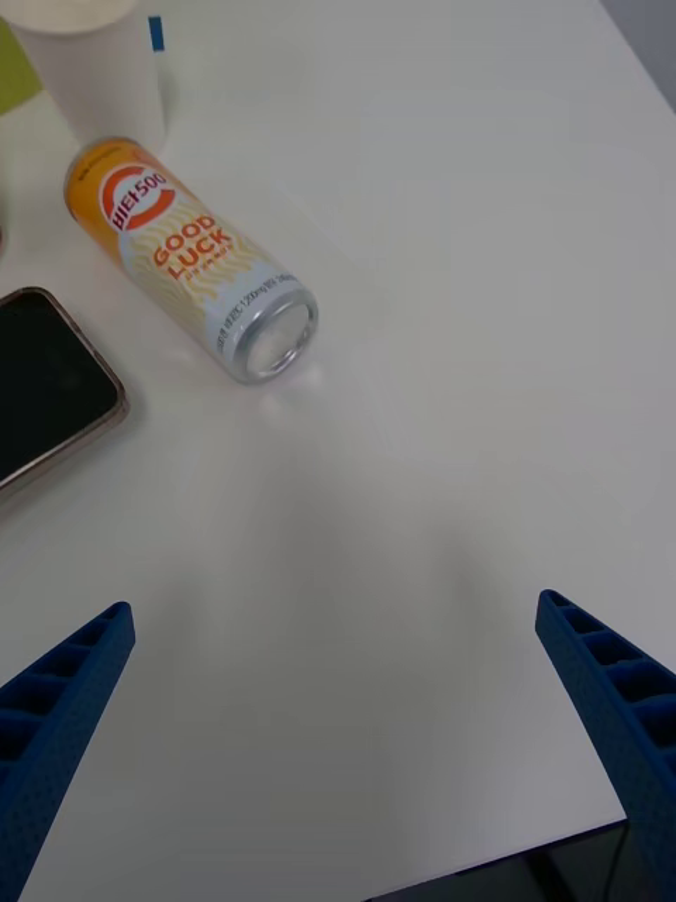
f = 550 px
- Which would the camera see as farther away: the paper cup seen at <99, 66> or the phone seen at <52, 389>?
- the paper cup
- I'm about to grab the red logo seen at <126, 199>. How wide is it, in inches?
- 1.3 inches
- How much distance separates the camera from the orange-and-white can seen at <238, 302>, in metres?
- 0.230 metres
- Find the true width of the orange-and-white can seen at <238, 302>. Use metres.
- 0.050 metres
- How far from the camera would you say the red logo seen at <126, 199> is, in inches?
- 9.8 inches
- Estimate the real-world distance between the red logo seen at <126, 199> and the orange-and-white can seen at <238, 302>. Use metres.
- 0.078 metres
